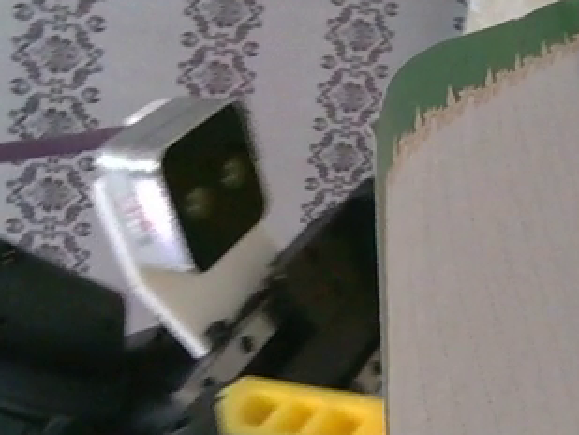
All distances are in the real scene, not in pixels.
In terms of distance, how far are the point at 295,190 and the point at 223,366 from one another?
0.519 m

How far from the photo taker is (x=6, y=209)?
67.0cm

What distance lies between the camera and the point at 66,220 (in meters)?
0.686

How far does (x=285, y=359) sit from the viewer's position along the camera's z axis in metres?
0.244

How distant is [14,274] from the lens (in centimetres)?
26.5

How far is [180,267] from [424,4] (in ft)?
1.927

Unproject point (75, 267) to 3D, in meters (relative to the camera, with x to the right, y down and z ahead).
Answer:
(-0.192, 0.046, 0.696)

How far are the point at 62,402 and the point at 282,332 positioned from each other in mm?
86

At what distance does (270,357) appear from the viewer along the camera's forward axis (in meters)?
0.242

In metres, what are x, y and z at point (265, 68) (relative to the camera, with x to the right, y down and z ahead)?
(-0.021, -0.138, 0.708)

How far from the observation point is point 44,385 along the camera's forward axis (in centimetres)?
26.6

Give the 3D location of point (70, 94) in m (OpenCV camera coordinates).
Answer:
(-0.185, -0.103, 0.665)

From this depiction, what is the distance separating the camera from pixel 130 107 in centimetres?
68.1

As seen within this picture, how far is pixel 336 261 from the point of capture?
0.256 metres

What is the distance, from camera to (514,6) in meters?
0.598

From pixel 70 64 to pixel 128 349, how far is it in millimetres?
431
